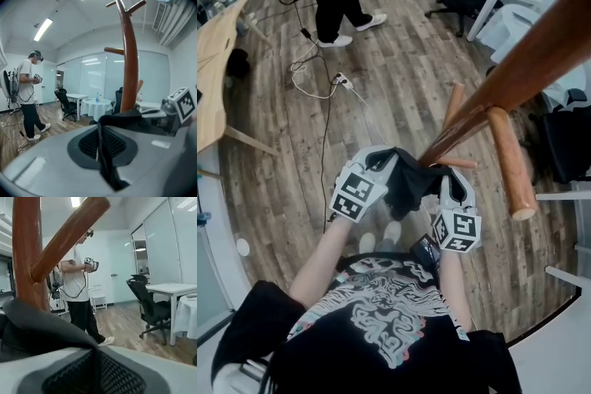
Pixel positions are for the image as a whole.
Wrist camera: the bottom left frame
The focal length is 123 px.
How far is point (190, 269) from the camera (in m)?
1.716
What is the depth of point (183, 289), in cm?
140.7
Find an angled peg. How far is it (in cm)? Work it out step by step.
Pixel: (72, 235)
Edge pixels: (58, 230), (74, 244)
Span in the image = √((74 - 58)² + (244 - 230)²) = 21 px
Physical span ≈ 1.6 cm
Distance = focal length · physical span / span in the image = 123 · 1.6 / 21 = 9.4 cm
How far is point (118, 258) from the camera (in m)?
4.070
